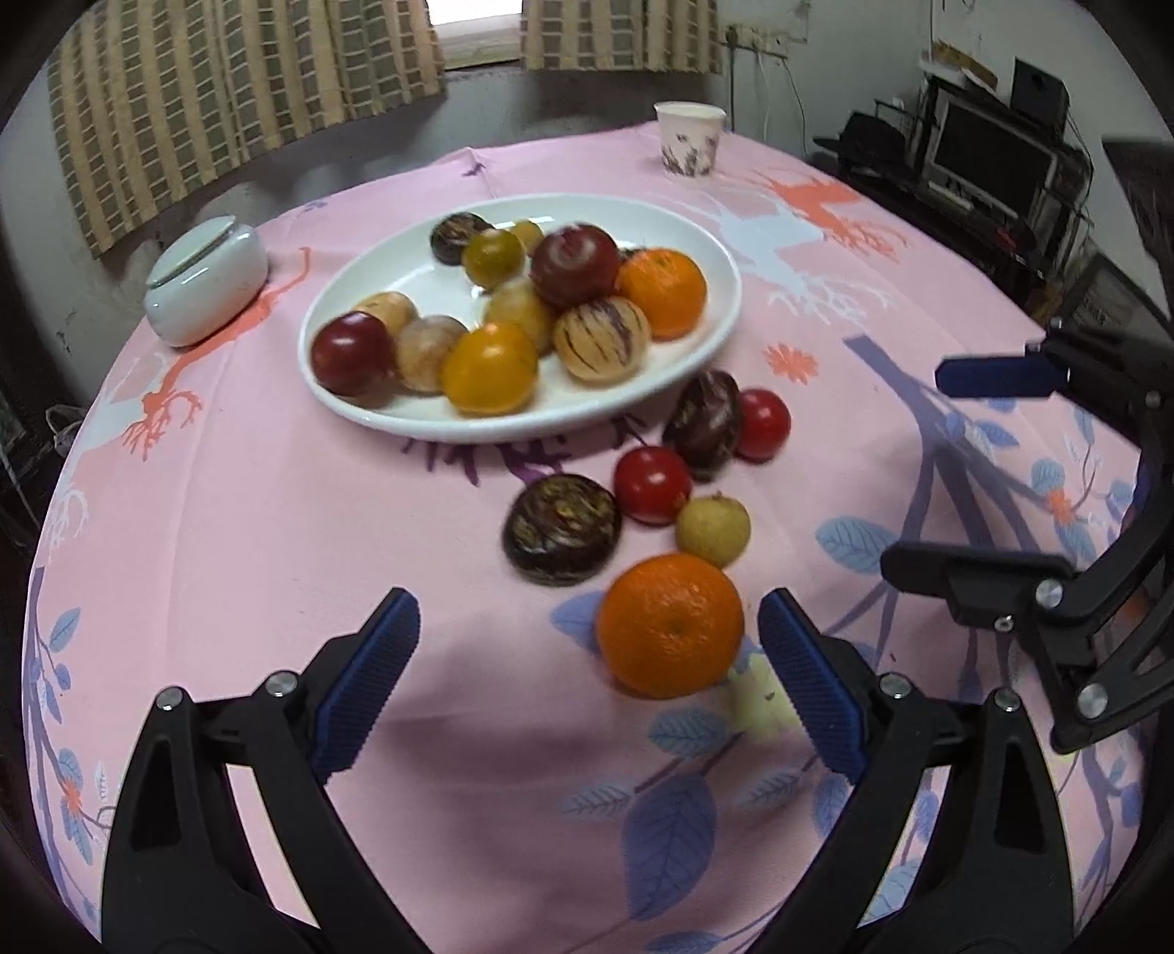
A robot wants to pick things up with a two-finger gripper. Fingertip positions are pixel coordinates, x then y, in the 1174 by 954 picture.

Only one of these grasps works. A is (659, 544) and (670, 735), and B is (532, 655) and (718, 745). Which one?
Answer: A

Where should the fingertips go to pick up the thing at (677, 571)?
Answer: [[580, 586], [753, 680]]

